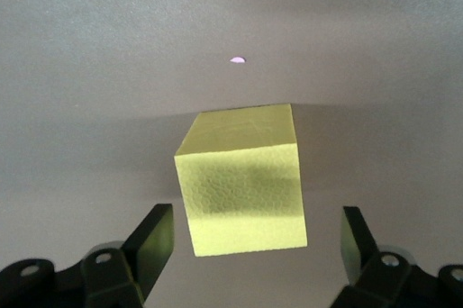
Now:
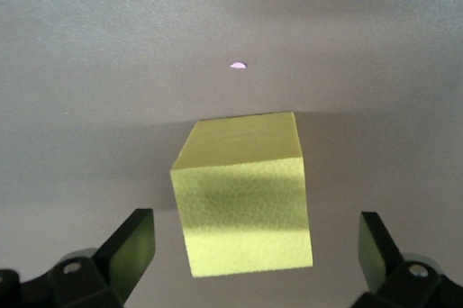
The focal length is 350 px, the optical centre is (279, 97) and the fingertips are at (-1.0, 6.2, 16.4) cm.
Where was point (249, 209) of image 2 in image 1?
[247, 192]
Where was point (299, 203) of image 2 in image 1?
[294, 187]
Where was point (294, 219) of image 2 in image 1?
[289, 201]
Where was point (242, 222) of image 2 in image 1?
[241, 205]
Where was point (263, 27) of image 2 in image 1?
[261, 23]
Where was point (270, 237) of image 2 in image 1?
[267, 219]
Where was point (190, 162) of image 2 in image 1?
[192, 149]
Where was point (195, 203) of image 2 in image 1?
[197, 186]
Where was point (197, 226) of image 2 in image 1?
[199, 208]
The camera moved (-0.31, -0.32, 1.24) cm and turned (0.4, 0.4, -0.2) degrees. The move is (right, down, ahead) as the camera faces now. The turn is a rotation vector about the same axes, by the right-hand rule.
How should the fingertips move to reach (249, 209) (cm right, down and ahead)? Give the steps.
Same point in image 1: (247, 192)
Lens distortion: small
Without the rotation = (247, 192) rotated by (-0.4, -0.4, 0.2) degrees = (244, 195)
Parallax in y = 195 - 209 = -14 px
Pixels from centre = 195 - 97 = 98 px
Depth = (focal length × move down - pixels from centre × move ahead) / parallax = (350 × (-0.32) - 98 × 1.24) / (-14) = (-112 - 121.52) / (-14) = -233.52 / (-14) = 16.7 cm
Right of the camera = (x - centre x) × depth / focal length = (249 - 279) × 16.7 / 350 = -1.4 cm
Down from the camera = (y - centre y) × depth / focal length = (209 - 97) × 16.7 / 350 = 5.3 cm
From the fingertips = (right, down, depth) - fingertips = (-1.4, 5.3, 16.7) - (-1.0, 6.2, 16.4) = (-0.4, -0.9, 0.3) cm
Between the fingers? yes
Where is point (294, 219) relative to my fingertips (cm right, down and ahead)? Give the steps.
Same point in image 1: (289, 201)
Lens distortion: small
Without the rotation = (289, 201) rotated by (-0.4, -0.4, 0.2) degrees = (286, 204)
Parallax in y = 204 - 219 = -15 px
Pixels from centre = 204 - 97 = 107 px
Depth = (focal length × move down - pixels from centre × move ahead) / parallax = (350 × (-0.32) - 107 × 1.24) / (-15) = (-112 - 132.68) / (-15) = -244.68 / (-15) = 16.3 cm
Right of the camera = (x - centre x) × depth / focal length = (294 - 279) × 16.3 / 350 = 0.7 cm
Down from the camera = (y - centre y) × depth / focal length = (219 - 97) × 16.3 / 350 = 5.7 cm
From the fingertips = (right, down, depth) - fingertips = (0.7, 5.7, 16.3) - (-1.0, 6.2, 16.4) = (1.7, -0.5, -0.1) cm
Between the fingers? yes
